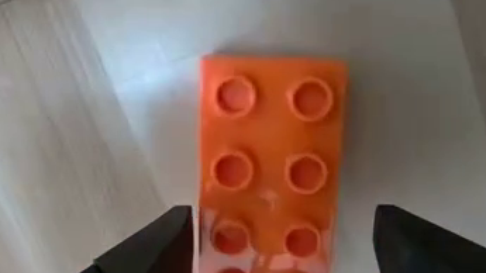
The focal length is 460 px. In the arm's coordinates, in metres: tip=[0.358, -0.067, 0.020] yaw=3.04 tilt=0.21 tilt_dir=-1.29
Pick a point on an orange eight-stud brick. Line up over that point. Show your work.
Orange eight-stud brick: pixel (269, 173)
Spot straight below the gripper: (283, 228)
Offset right in the image ≈ -0.003 m
Offset up in the image ≈ 0.014 m
Image right, in the arm's axes = (cos(yaw), sin(yaw)) = (cos(3.04), sin(3.04)) = (-0.995, 0.101)
Image up, in the arm's axes = (-sin(yaw), cos(yaw)) = (-0.101, -0.995)
Move = offset right × image right + offset up × image up = -0.003 × (-0.995, 0.101) + 0.014 × (-0.101, -0.995) = (0.002, -0.014) m
Goal = tip + move = (0.358, -0.067) + (0.002, -0.014) = (0.360, -0.081) m
Length of the move = √(0.002² + (-0.014)²) = 0.014 m
Already lined up (within 0.02 m)? 0.014 < 0.02, so yes
